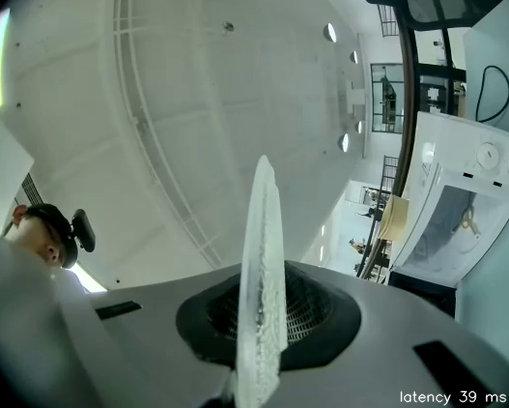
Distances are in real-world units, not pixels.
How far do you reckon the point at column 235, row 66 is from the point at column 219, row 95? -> 0.72 m
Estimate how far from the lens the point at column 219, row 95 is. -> 2.14 m
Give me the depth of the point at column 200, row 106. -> 2.06 m
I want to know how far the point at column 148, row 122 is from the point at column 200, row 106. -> 0.89 m
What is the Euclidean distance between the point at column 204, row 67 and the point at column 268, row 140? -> 1.94 m
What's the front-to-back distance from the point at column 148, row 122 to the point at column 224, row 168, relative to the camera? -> 1.10 m
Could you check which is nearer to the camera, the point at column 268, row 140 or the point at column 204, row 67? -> the point at column 204, row 67
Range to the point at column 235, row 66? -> 2.07 m
